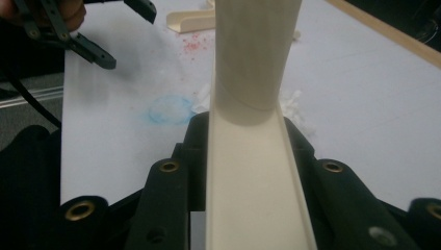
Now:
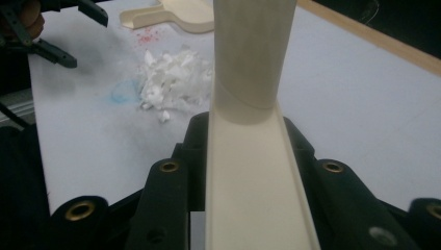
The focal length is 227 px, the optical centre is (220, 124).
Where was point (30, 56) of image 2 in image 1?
[67, 53]
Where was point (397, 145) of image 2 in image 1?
out of view
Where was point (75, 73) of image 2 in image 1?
[113, 76]
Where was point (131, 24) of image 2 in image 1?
[178, 27]
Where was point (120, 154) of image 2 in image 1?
hidden
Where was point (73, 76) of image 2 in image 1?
[110, 80]
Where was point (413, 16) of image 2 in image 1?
out of view
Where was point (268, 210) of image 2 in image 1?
moved
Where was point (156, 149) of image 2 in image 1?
hidden
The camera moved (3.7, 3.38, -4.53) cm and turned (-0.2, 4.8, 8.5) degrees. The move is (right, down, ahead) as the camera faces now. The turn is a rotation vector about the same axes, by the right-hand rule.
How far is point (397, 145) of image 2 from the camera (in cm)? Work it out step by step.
In image 1: out of view, so can't triangulate
Estimated depth: about 24.3 cm
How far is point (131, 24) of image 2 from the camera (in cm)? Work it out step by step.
In image 1: (178, 27)
Lens distortion: small
Corrected for the turn = (178, 27) rotated by (0.2, -4.8, -8.5) degrees = (144, 33)
Shift in x = 144 - 131 = 13 px
Pixels from centre = 144 - 220 = -76 px
Depth = (focal length * move right - pixels from centre * move ahead) / shift = (227 * 3.7 - (-76) * (-4.53)) / 13 = (839.9 - 344.28) / 13 = 495.62 / 13 = 38.1 cm
